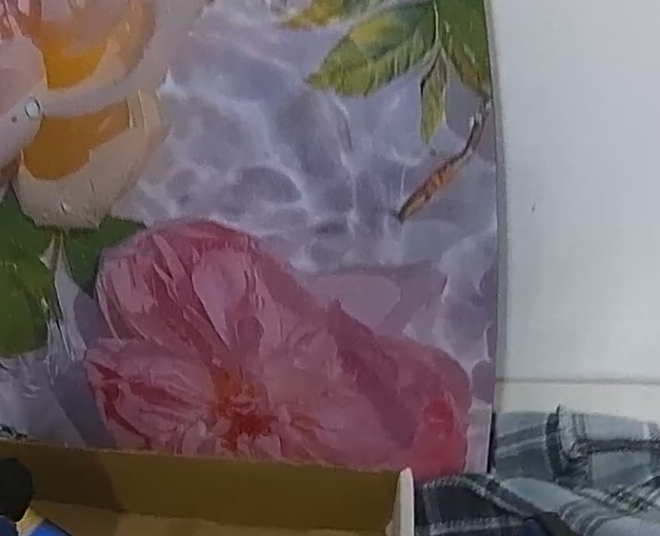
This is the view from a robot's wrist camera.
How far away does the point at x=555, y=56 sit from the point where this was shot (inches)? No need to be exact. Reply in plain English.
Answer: Estimated at 8 inches.
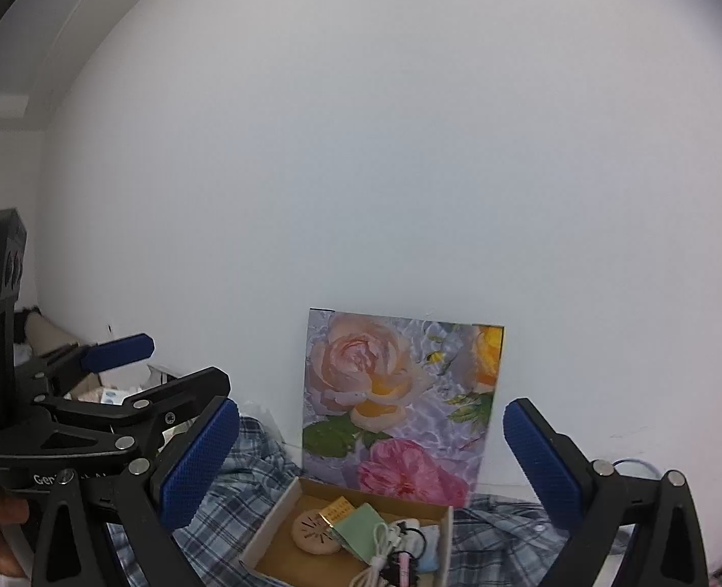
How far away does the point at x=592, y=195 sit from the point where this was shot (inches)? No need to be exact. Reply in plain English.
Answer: Estimated at 13 inches.
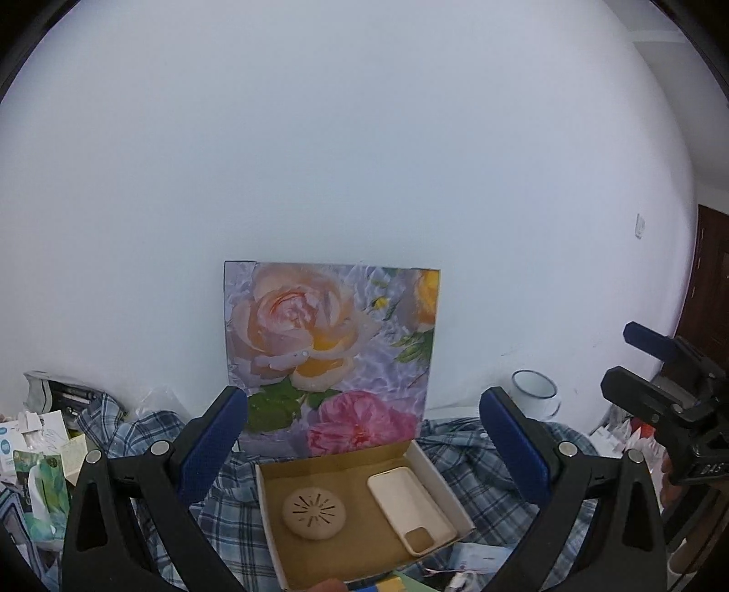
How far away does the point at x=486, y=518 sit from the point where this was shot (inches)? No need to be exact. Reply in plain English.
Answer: Estimated at 11 inches.
